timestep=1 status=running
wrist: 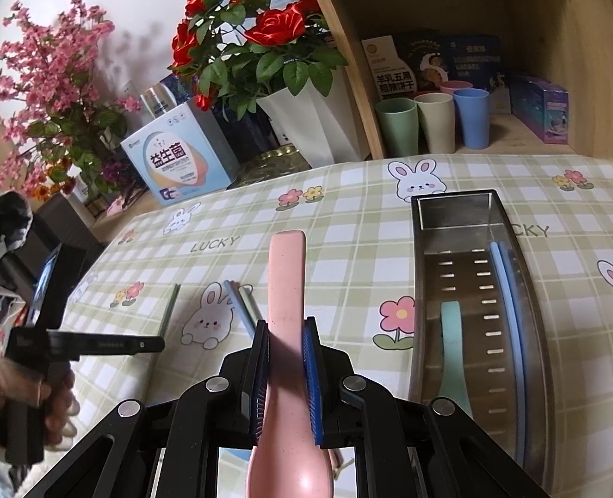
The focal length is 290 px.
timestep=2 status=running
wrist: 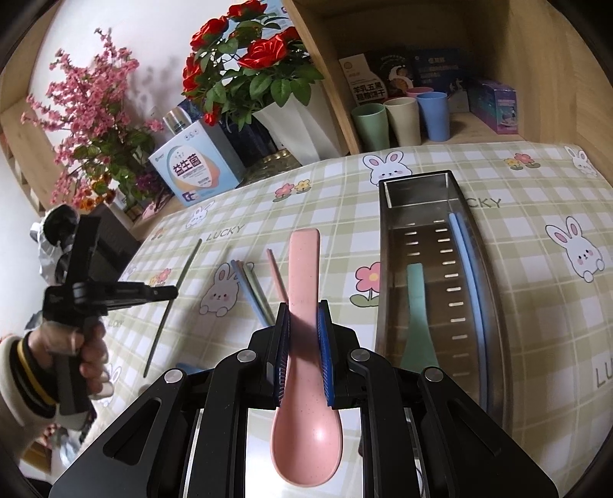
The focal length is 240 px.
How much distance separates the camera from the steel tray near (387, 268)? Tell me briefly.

It's 18.7 cm away.

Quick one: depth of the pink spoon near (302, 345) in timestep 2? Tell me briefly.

Depth: 10.7 cm.

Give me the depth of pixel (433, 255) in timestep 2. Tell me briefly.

I'd say 22.0 cm.

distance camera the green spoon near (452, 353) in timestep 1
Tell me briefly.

Around 17.5 cm.

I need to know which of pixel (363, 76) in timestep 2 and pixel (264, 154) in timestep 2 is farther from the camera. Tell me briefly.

pixel (264, 154) in timestep 2

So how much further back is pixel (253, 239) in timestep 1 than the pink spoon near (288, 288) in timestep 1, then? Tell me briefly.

27.7 cm behind.

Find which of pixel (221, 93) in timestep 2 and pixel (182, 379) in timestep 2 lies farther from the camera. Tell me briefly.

Pixel (221, 93) in timestep 2.

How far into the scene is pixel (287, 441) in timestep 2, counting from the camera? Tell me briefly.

It's roughly 9.1 cm from the lens.

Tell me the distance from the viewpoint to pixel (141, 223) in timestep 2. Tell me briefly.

Maybe 100.0 cm.

